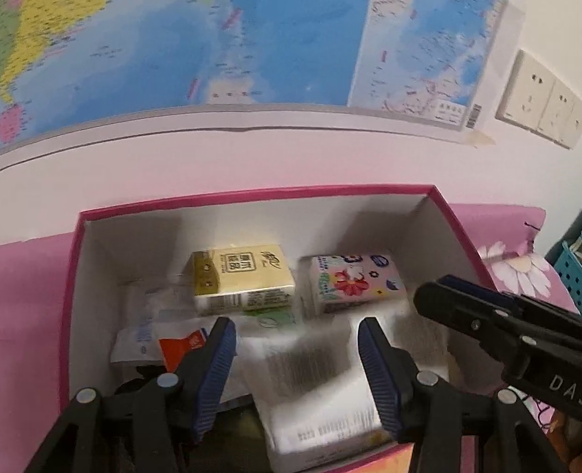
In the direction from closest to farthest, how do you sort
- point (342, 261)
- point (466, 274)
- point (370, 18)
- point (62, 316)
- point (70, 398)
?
point (70, 398) → point (62, 316) → point (370, 18) → point (466, 274) → point (342, 261)

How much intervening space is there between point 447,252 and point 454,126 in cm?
12.7

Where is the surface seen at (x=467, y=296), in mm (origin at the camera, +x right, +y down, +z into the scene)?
(87, 28, 120)

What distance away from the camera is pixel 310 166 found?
241 mm

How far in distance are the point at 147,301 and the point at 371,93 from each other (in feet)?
0.821

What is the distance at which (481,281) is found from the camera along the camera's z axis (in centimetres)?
18.0

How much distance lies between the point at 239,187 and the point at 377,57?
0.504 feet

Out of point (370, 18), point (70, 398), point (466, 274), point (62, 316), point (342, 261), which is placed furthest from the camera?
point (342, 261)

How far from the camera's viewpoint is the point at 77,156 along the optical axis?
17.3 centimetres

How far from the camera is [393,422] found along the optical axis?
0.065 metres

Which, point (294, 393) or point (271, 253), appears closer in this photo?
point (294, 393)

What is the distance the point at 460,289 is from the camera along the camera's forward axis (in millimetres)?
149

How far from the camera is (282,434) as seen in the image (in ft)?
0.380

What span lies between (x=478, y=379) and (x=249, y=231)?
0.695ft

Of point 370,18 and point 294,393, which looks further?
point 370,18

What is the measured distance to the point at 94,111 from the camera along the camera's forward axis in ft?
0.504

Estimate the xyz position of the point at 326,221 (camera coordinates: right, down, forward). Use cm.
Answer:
(2.8, -1.2, 22.9)

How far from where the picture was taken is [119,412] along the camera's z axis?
5.9 cm

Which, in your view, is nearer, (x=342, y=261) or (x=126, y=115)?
(x=126, y=115)

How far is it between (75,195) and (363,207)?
0.808ft

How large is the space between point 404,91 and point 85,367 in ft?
0.981

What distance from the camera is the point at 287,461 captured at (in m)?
0.112

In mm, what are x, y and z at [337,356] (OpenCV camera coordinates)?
(22, 57, 128)
